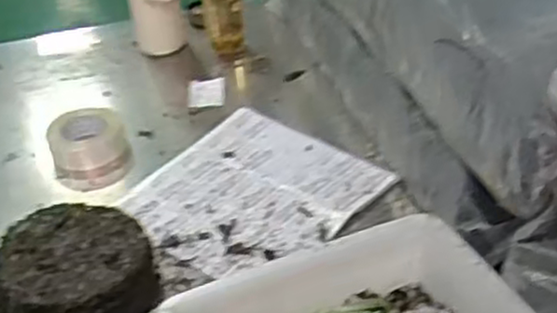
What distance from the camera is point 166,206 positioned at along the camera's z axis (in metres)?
1.13

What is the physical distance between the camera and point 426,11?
0.99 metres

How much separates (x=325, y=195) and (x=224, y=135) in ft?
0.79

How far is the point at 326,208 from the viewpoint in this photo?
3.608ft

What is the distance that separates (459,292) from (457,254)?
0.148ft

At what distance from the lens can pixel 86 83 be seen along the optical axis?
1.45 metres

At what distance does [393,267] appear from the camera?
0.92 m

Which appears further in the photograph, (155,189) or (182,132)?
(182,132)

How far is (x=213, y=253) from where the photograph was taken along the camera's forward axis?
104.9 centimetres

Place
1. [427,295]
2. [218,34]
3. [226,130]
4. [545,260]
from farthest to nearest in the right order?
[218,34]
[226,130]
[427,295]
[545,260]

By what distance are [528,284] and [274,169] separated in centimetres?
48.2

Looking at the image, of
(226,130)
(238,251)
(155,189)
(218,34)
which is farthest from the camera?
(218,34)

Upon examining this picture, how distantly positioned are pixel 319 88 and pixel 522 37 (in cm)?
60.6

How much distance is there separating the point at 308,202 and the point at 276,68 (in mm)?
579

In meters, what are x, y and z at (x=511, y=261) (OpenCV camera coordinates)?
(0.261, 0.118, 0.844)

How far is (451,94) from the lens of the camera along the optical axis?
3.161 ft

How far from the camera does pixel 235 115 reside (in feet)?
4.38

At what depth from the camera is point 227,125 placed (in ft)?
4.24

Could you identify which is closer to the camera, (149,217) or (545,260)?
(545,260)

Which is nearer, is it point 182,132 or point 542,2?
point 542,2

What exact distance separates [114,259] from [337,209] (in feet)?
1.10

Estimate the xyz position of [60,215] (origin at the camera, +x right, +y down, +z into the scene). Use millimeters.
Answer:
(-303, 82, 1021)

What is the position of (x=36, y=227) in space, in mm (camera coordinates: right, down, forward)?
(-329, 97, 997)
